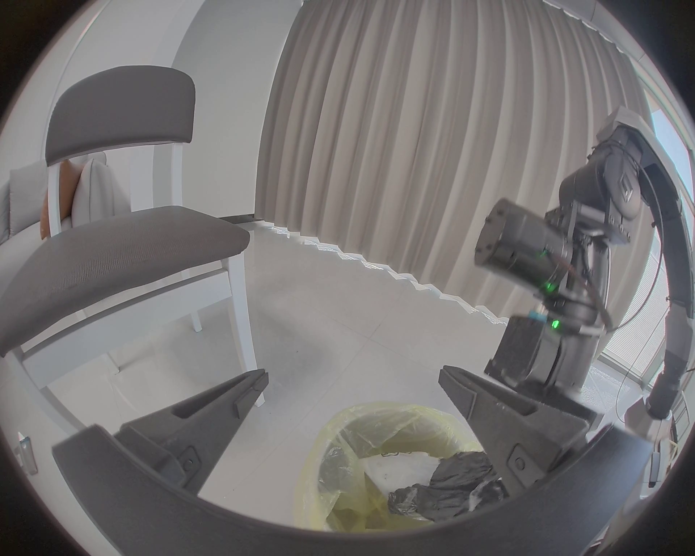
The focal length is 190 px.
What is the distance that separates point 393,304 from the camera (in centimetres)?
100.0

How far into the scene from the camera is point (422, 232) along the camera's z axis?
120.4cm

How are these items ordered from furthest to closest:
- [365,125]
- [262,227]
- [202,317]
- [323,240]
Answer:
1. [262,227]
2. [323,240]
3. [365,125]
4. [202,317]

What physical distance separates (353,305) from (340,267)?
1.484ft

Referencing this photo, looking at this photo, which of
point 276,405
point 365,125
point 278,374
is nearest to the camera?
point 276,405

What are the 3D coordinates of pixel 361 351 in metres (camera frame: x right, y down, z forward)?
(0.051, 0.265, 0.662)

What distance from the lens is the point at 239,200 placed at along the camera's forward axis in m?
1.683

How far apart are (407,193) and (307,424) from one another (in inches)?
52.86

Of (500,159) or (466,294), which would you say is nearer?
(500,159)

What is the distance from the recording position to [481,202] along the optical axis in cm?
91.2

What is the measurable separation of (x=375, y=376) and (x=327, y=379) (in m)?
0.158

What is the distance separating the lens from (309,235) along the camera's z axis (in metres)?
1.654

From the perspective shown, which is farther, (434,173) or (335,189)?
(335,189)

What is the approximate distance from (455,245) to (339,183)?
38.07 inches

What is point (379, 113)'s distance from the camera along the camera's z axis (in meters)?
1.030

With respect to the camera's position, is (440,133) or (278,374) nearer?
(278,374)

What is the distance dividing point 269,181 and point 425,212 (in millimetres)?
1528

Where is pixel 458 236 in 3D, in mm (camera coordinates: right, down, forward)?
(695, -269, 1061)

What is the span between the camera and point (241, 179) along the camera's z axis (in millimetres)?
1600

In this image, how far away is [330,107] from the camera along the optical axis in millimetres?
1162

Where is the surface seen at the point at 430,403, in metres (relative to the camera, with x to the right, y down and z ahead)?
(0.265, 0.396, 0.500)

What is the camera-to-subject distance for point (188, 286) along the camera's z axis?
0.613 ft

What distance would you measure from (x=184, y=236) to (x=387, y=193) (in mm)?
1240
